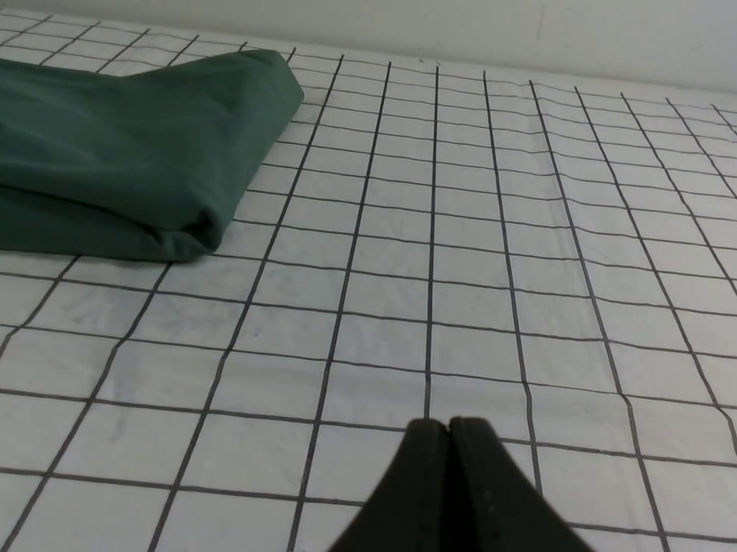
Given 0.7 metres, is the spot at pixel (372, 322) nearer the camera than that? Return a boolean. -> True
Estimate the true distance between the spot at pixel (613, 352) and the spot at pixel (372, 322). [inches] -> Somewhere around 5.1 inches.
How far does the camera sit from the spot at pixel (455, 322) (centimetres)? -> 37.3 centimetres or so.
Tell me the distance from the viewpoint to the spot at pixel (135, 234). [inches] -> It's roughly 15.1 inches from the lens.
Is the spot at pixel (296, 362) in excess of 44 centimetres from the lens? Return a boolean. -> False
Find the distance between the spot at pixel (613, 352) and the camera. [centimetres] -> 36.1 centimetres, roughly.
